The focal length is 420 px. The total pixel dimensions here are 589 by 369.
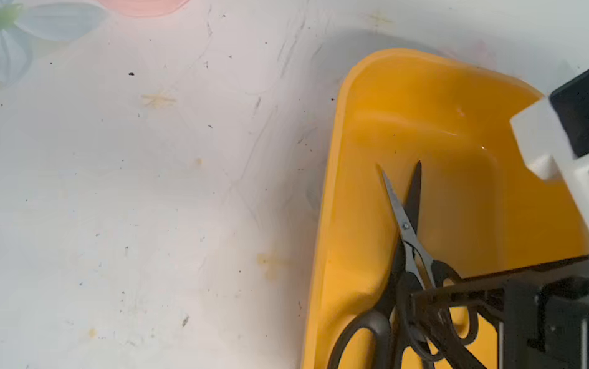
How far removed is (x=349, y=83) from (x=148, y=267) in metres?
0.164

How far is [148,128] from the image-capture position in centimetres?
29.5

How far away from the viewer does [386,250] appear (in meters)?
0.294

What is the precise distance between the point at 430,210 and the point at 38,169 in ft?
0.882

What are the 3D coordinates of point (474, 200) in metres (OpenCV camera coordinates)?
(0.137, 0.011, 0.316)

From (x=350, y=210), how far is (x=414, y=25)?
0.179 m

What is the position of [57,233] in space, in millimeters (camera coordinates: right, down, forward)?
(-146, 27, 266)

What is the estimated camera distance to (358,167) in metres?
0.309

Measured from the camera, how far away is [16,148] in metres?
0.278

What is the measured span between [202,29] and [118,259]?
17.2 cm

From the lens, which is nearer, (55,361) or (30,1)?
(55,361)

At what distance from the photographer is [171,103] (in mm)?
303

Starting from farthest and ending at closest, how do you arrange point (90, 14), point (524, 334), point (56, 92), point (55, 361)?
point (90, 14) > point (56, 92) > point (55, 361) > point (524, 334)

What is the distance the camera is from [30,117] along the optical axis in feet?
0.934

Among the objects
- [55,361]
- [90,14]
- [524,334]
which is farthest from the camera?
[90,14]

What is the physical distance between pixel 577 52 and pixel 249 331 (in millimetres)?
386

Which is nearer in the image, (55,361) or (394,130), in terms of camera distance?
(55,361)

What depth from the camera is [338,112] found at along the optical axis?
0.243 meters

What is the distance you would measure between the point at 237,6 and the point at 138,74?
97 millimetres

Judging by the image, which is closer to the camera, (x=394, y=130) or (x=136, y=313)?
(x=136, y=313)

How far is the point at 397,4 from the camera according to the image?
369 mm

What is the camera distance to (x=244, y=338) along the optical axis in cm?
26.6

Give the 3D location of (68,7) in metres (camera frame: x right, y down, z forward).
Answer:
(-0.172, -0.127, 0.314)
